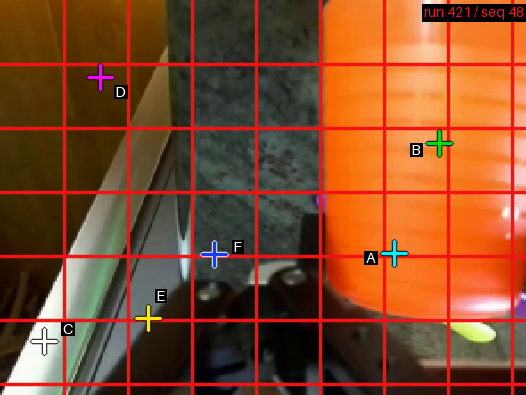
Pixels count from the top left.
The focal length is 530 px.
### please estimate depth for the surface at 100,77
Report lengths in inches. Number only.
62.1

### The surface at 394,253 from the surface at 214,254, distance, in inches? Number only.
8.7

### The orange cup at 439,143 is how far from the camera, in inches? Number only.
4.8

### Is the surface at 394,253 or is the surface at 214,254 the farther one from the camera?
surface at 214,254

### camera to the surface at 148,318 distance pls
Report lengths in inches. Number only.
4.3

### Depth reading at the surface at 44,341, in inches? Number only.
22.3

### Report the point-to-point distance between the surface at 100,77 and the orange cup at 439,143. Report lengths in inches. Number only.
61.9

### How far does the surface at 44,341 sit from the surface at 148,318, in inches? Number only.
20.1

